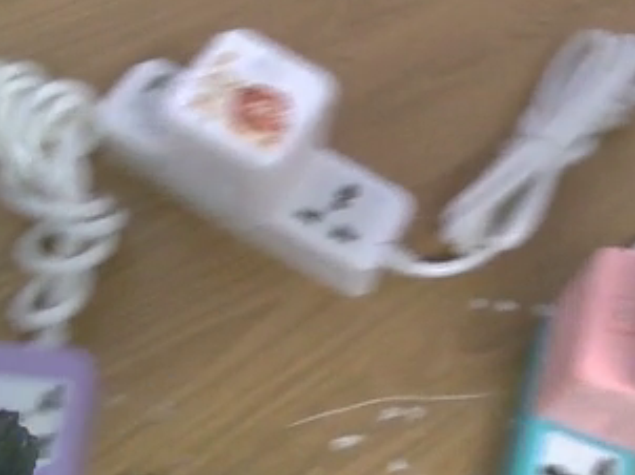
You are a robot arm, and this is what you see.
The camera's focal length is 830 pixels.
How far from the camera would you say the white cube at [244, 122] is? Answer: 0.339 m.
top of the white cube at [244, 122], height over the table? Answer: It reaches 0.092 m.
